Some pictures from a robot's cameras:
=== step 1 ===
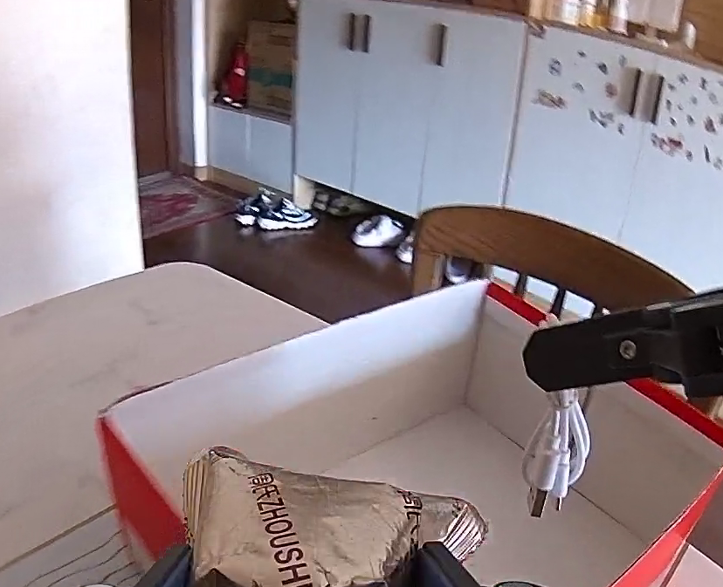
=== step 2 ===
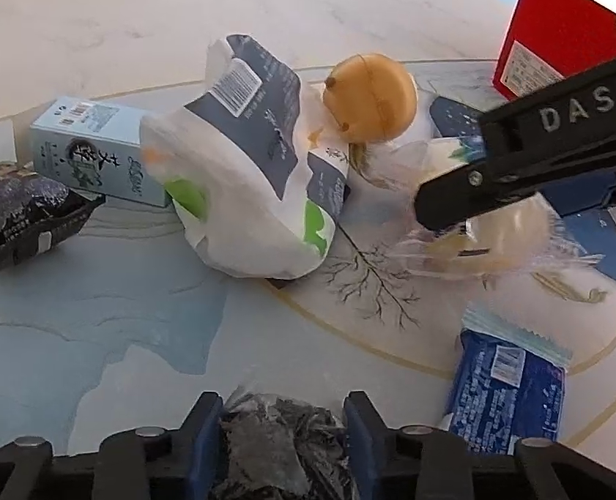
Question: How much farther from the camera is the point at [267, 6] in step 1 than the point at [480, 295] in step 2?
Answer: 2.52 meters

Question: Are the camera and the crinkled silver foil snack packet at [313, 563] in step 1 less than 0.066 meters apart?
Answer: no

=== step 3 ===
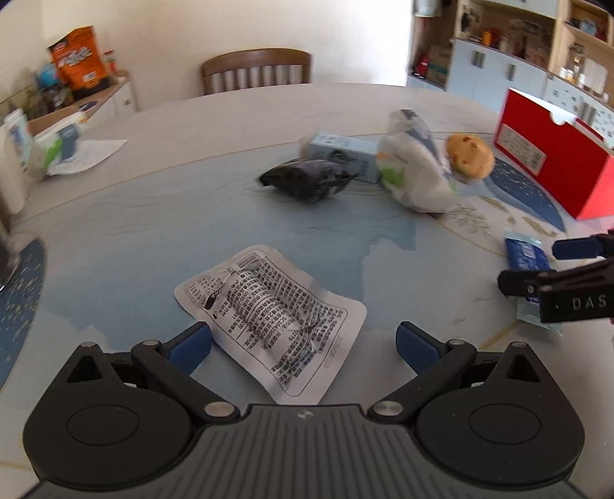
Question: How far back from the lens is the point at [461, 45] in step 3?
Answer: roughly 1.77 meters

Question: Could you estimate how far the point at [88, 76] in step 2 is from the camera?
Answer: roughly 0.32 meters

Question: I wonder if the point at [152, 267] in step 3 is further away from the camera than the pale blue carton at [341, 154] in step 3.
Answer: no

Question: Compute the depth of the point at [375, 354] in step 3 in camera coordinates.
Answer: roughly 0.15 meters

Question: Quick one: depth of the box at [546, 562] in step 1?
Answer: roughly 0.36 meters

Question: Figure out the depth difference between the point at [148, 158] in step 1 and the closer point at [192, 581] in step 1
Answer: roughly 3.05 meters

